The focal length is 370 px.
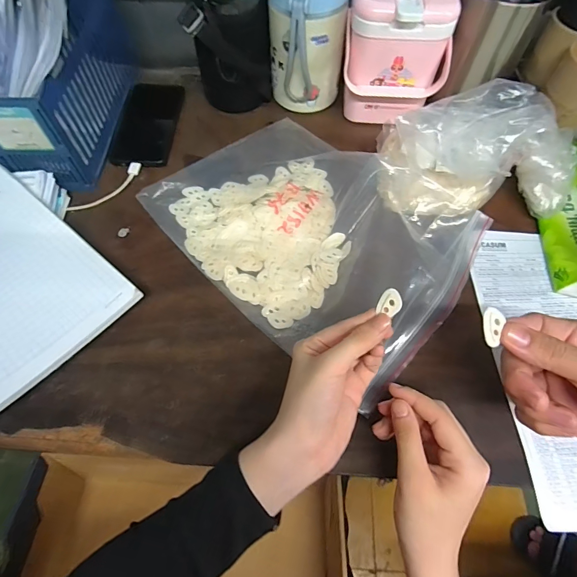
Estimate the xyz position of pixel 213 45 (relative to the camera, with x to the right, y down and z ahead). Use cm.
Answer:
(-9.0, -29.1, 44.2)

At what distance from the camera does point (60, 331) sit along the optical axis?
357mm

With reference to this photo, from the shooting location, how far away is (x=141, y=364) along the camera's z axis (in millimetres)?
365

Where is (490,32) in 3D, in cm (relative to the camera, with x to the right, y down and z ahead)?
(24.6, -31.3, 45.1)

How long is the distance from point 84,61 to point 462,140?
451mm

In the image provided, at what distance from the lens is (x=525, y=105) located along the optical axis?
0.389 metres

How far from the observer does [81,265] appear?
38.8 cm

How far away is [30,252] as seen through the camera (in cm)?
39.3

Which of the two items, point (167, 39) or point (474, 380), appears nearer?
point (474, 380)

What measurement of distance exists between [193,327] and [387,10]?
405mm

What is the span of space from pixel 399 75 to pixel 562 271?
0.299m

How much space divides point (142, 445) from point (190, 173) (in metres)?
0.319

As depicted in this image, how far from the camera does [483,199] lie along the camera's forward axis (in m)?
0.444

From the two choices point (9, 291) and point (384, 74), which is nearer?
point (9, 291)

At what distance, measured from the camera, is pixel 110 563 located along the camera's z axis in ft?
0.899

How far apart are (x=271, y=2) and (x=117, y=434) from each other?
505 millimetres

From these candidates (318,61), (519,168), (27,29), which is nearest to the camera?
(27,29)

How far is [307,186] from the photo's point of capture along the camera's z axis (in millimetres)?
469

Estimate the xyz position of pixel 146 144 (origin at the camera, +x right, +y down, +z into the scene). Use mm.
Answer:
(-249, -252, 646)

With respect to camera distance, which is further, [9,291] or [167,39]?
[167,39]

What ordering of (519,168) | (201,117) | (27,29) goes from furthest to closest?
(201,117) → (519,168) → (27,29)

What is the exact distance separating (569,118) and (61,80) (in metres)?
0.587

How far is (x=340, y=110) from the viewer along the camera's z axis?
53.9cm
